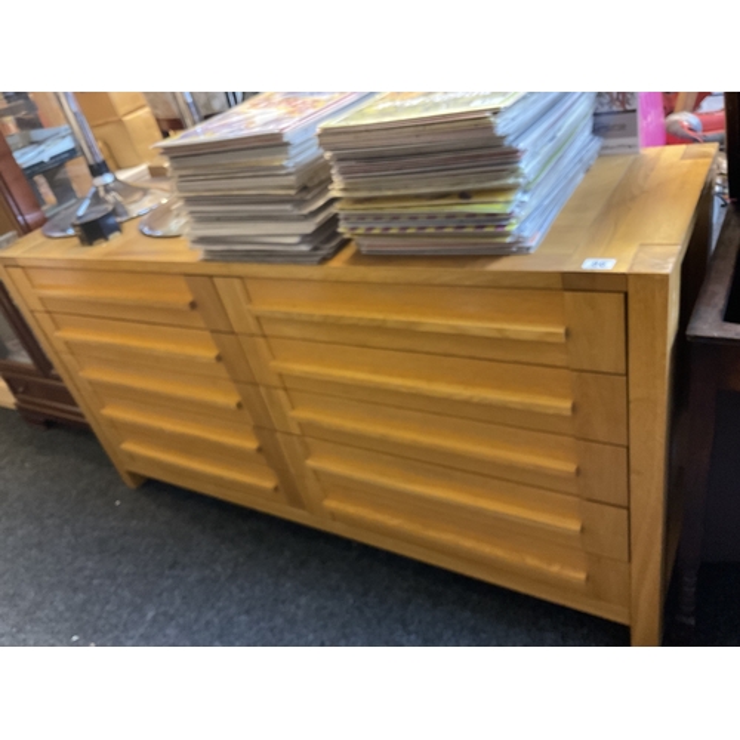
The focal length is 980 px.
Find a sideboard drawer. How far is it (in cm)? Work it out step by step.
Pixel: (449, 320)
Endpoints: (244, 308), (623, 335)
Apparent size = sqrt((623 - 244)**2 + (335 - 308)**2) = 380 px
True size ~ 58.3 cm
Depth = focal length * true size / apparent size = 980 * 58.3 / 380 = 150.4 cm
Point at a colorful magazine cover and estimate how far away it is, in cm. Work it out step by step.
Pixel: (265, 117)
Endpoints: (159, 144), (366, 93)
Apparent size = sqrt((366 - 159)**2 + (144 - 93)**2) = 213 px
True size ~ 34.7 cm
Depth = focal length * true size / apparent size = 980 * 34.7 / 213 = 159.7 cm
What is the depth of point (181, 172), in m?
1.585
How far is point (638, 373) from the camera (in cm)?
139.5
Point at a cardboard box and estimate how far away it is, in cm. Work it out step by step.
Pixel: (110, 105)
Endpoints: (80, 107), (145, 102)
Apparent size = sqrt((145 - 80)**2 + (107 - 102)**2) = 65 px
True size ~ 15.7 cm
Depth = focal length * true size / apparent size = 980 * 15.7 / 65 = 236.7 cm
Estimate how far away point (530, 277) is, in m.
1.397
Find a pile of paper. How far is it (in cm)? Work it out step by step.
Pixel: (458, 169)
Endpoints: (333, 184), (597, 151)
Apparent size = sqrt((597 - 333)**2 + (184 - 151)**2) = 266 px
True size ~ 38.8 cm
Depth = focal length * true size / apparent size = 980 * 38.8 / 266 = 142.9 cm
